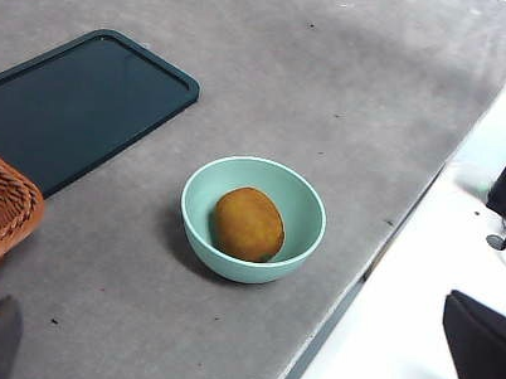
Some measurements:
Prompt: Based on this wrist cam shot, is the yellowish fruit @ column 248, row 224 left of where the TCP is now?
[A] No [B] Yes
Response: A

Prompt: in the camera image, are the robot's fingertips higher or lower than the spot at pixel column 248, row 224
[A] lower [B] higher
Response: A

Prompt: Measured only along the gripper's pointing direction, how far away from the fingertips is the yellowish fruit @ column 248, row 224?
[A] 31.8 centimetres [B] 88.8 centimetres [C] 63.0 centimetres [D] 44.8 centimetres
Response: A

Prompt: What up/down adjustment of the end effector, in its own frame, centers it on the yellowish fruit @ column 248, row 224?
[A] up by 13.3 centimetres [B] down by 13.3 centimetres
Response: B

